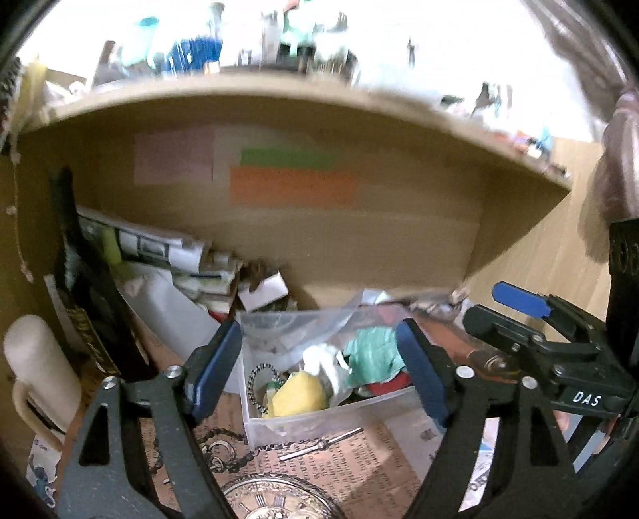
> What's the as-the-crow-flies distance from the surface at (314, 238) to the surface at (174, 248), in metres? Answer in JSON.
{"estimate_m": 0.237}
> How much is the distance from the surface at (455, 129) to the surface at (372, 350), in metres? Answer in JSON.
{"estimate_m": 0.242}
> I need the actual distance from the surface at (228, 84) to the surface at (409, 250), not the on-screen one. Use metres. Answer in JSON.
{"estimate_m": 0.432}
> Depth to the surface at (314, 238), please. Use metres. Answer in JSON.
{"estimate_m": 0.423}
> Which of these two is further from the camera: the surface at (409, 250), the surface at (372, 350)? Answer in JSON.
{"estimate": "surface at (409, 250)"}
